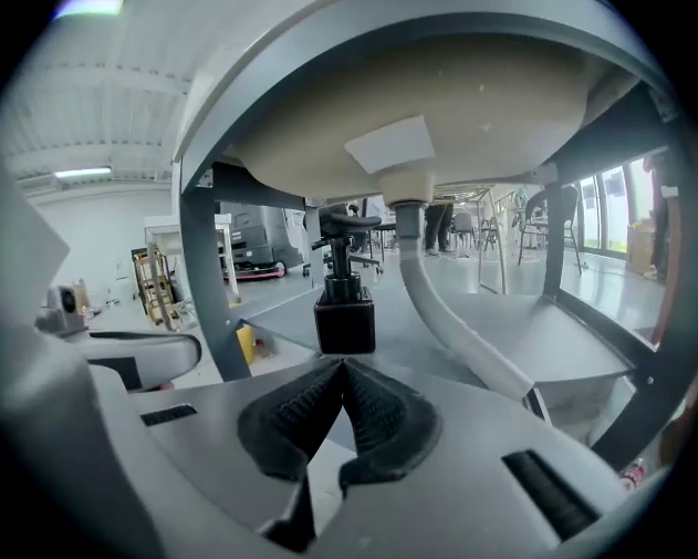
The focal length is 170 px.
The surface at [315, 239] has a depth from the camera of 51.0 centimetres.
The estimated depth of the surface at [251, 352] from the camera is 76.3 centimetres.
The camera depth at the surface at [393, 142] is 13.4 centimetres.
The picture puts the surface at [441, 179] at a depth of 20.2 centimetres.
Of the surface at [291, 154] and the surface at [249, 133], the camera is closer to the surface at [249, 133].
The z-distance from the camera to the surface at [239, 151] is 14.4 centimetres.
